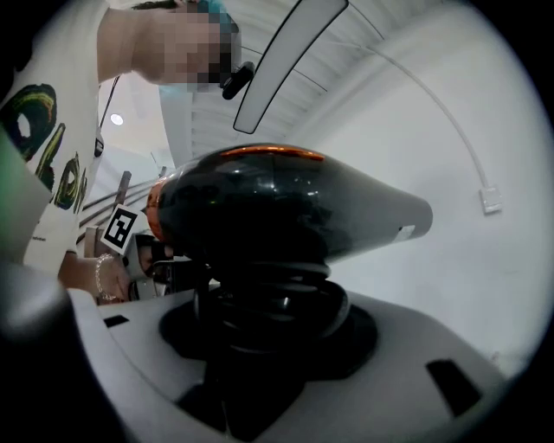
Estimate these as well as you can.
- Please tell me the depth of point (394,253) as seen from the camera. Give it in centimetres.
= 47.9
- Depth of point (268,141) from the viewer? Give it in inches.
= 61.4
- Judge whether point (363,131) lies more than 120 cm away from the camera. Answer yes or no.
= No
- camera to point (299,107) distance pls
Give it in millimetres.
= 1087
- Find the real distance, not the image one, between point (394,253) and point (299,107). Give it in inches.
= 58.3
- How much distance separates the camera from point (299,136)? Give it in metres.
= 1.233
